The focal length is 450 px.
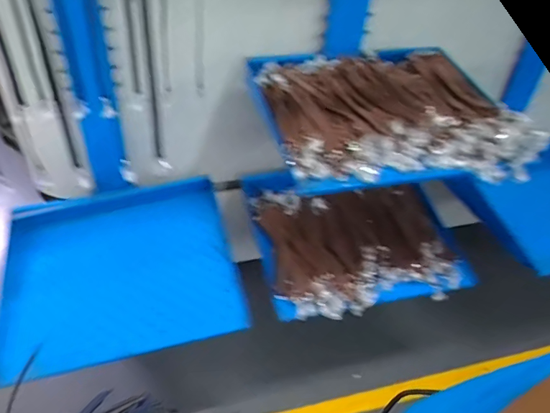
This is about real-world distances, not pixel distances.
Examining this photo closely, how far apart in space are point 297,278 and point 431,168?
477 mm

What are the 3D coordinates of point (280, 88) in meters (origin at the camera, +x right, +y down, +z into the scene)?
(0.014, -0.296, 1.147)

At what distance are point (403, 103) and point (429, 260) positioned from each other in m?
0.497

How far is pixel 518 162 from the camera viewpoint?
3.427ft

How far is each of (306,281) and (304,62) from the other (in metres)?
0.593

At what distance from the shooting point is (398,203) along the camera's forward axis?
1.493 m

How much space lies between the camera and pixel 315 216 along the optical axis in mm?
1414

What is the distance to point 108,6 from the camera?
1.045 meters

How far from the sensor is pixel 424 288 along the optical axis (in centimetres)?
133.5

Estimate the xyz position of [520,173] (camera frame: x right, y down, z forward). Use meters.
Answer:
(0.549, -0.073, 1.048)

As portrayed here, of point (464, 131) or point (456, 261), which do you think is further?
point (456, 261)

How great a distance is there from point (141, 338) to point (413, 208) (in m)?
0.925

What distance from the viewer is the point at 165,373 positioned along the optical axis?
1.591m

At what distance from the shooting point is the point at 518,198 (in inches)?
45.34

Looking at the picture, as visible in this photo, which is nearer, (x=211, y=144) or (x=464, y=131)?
(x=464, y=131)

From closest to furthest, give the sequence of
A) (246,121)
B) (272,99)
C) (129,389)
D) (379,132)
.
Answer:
(379,132) → (272,99) → (246,121) → (129,389)

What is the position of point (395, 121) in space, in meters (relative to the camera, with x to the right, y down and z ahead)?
(0.270, -0.191, 1.037)

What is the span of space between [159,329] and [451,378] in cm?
110.4

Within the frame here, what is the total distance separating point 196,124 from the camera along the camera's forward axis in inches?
57.14

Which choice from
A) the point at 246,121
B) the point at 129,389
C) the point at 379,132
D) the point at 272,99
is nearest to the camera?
the point at 379,132

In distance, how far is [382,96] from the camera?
116.4cm

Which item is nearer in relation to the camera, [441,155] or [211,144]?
[441,155]

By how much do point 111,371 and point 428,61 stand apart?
4.571 feet
